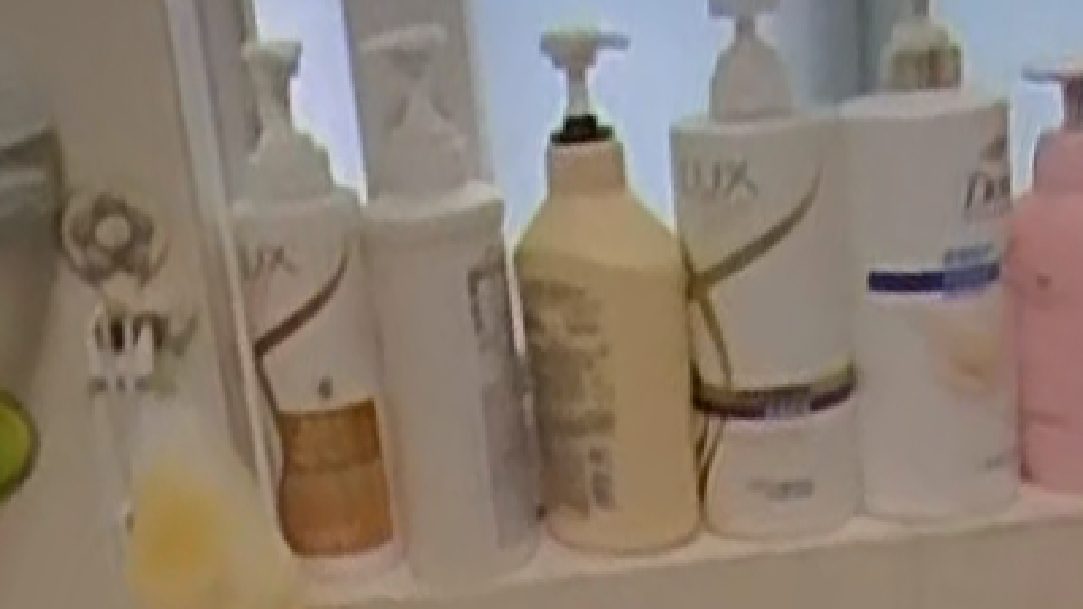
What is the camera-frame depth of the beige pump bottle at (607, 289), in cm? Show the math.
Opposite edges: (570, 26), (634, 555)
Real size across the view: about 22.4 cm
Apparent size = sqrt((634 - 570)^2 + (555 - 26)^2) = 533 px
Focal length: about 2140 px
Depth = focal length * real size / apparent size = 2140 * 22.4 / 533 = 89.9 cm
